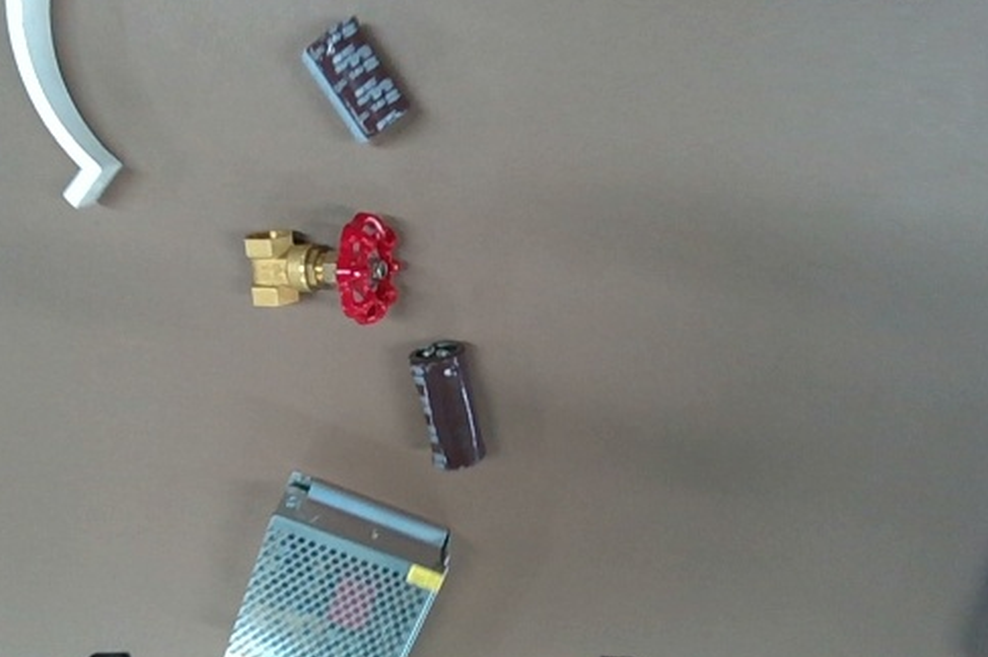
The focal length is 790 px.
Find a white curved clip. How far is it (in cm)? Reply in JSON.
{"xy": [31, 9], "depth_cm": 35.2}
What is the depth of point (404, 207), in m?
0.39
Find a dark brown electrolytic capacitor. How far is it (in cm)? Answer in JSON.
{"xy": [441, 374], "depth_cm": 39.5}
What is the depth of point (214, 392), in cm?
43.8
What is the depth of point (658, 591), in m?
0.46
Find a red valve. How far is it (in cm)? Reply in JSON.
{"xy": [364, 262], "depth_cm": 36.0}
